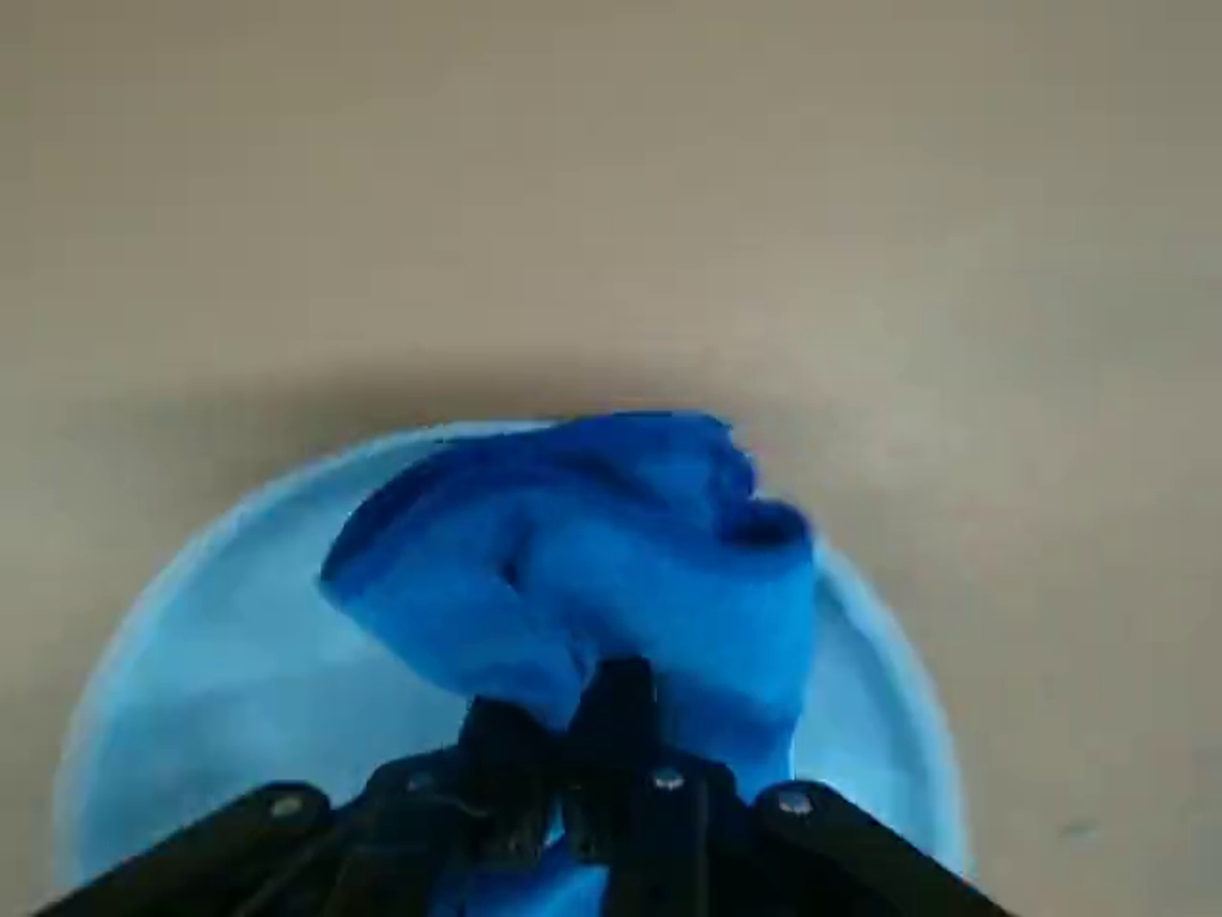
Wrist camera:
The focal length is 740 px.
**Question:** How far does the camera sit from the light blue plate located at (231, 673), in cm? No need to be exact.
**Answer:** 18

